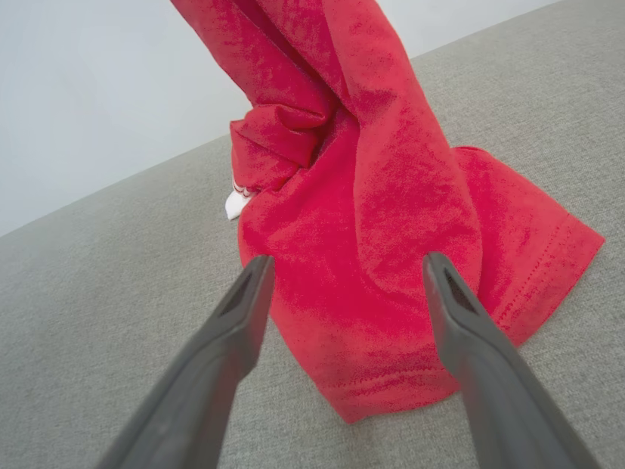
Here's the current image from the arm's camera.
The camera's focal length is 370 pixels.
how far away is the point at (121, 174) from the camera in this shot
About 711 millimeters
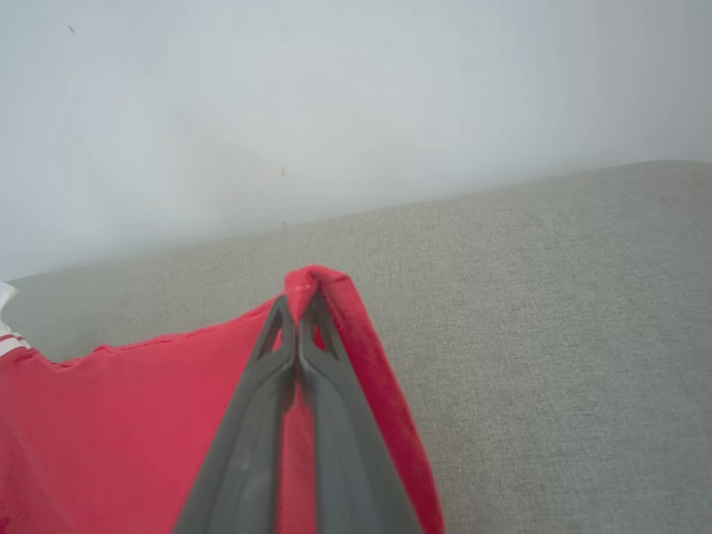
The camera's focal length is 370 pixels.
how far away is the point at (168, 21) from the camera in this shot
About 404 millimeters
